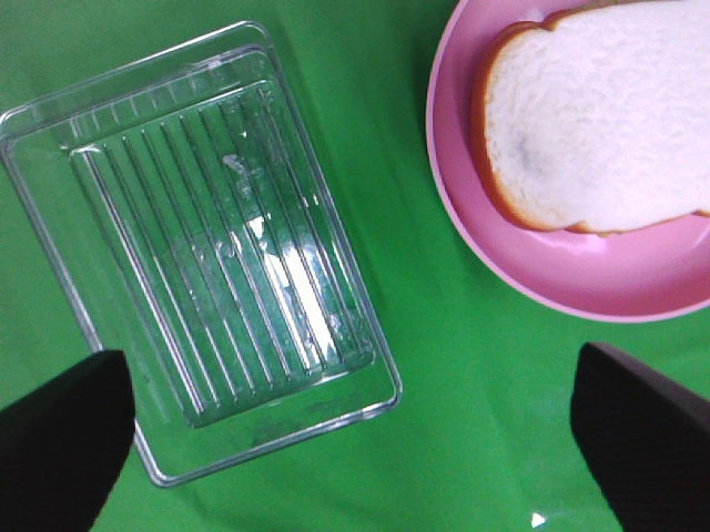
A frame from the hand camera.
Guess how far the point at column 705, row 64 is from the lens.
250mm
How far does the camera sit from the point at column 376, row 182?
304mm
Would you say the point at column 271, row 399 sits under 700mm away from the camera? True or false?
true
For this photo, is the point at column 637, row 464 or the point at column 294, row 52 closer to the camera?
the point at column 637, row 464
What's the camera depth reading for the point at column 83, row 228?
303mm
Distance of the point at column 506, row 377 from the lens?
322mm
